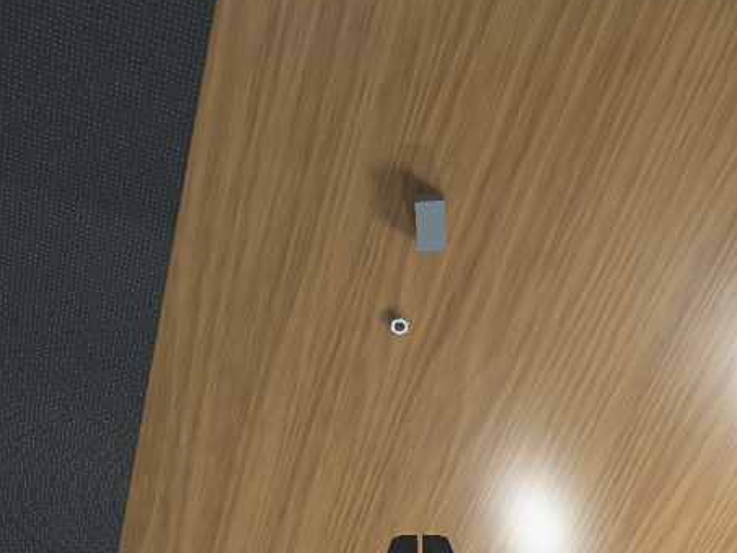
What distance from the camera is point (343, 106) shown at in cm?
40.5

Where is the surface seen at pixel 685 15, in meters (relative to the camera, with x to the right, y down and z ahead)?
(0.212, -0.174, 0.364)

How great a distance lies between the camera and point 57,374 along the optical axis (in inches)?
58.27

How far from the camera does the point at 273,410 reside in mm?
507

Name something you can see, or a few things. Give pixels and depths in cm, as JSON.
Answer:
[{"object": "nut", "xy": [400, 330], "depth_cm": 46.4}, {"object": "block", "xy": [431, 222], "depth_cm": 41.0}]

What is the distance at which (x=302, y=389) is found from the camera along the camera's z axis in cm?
49.7

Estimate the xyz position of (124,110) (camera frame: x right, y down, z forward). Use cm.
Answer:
(-49.7, -34.3, 122.0)

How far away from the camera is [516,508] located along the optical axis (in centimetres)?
53.0

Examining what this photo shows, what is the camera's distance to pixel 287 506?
0.55m

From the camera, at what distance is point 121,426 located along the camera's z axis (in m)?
1.53

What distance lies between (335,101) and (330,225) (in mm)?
91

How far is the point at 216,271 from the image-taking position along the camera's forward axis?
1.514ft
